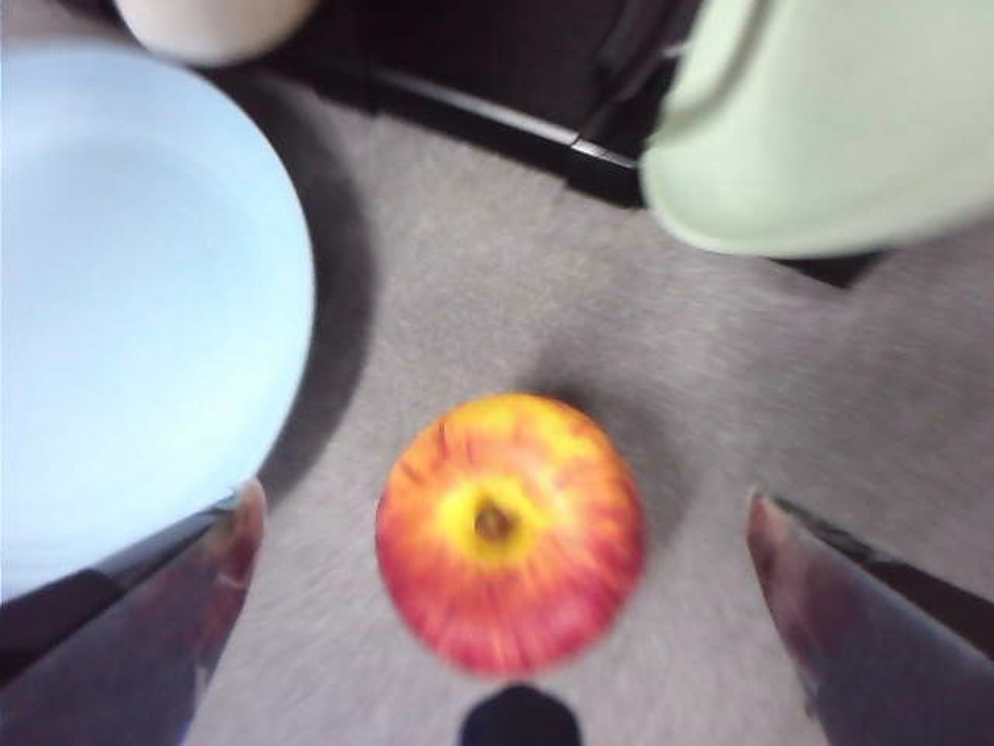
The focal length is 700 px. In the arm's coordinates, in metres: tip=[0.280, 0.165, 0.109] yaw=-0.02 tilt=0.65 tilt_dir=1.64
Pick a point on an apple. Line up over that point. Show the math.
Apple: at (511, 530)
Where the gripper would land: (516, 518)
Error right in the image ≈ -0.002 m
Error up in the image ≈ -0.003 m
Image right, in the arm's axes = (cos(yaw), sin(yaw)) = (cos(-0.02), sin(-0.02)) = (1.000, -0.020)
Image up, in the arm's axes = (-sin(yaw), cos(yaw)) = (0.020, 1.000)
Move = error right * image right + error up * image up = -0.002 * (1.000, -0.020) + (-0.003) * (0.020, 1.000) = (-0.002, -0.003) m
Goal = tip + move = (0.280, 0.165) + (-0.002, -0.003) = (0.278, 0.162) m
Distance to move = sqrt((-0.002)^2 + (-0.003)^2) = 0.004 m
Lined up to begin with (within 0.02 m)? 0.004 < 0.02, so yes
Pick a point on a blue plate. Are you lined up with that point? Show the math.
Blue plate: at (132, 297)
Where the gripper would land: (516, 518)
Error right in the image ≈ -0.138 m
Error up in the image ≈ 0.078 m
Image right, in the arm's axes = (cos(yaw), sin(yaw)) = (cos(-0.02), sin(-0.02)) = (1.000, -0.020)
Image up, in the arm's axes = (-sin(yaw), cos(yaw)) = (0.020, 1.000)
Move = error right * image right + error up * image up = -0.138 * (1.000, -0.020) + 0.078 * (0.020, 1.000) = (-0.136, 0.081) m
Goal = tip + move = (0.280, 0.165) + (-0.136, 0.081) = (0.144, 0.246) m
Distance to move = sqrt((-0.136)^2 + 0.081^2) = 0.158 m
Lined up (within 0.02 m)? 0.158 >= 0.02, so no
